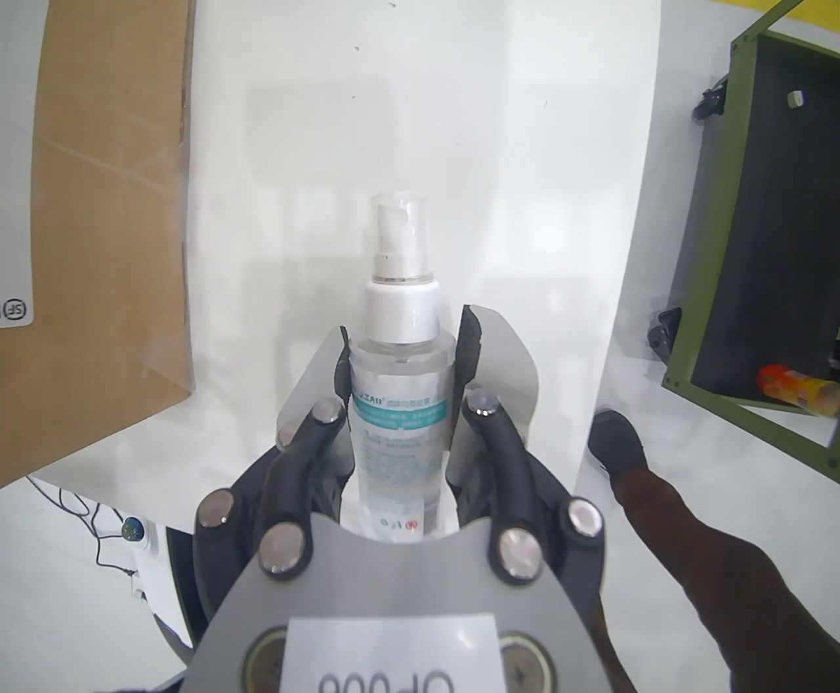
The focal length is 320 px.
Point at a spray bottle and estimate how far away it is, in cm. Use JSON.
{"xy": [401, 361], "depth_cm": 10.3}
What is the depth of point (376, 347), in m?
0.11
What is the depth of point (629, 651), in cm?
83.3
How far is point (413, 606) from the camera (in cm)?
5.1
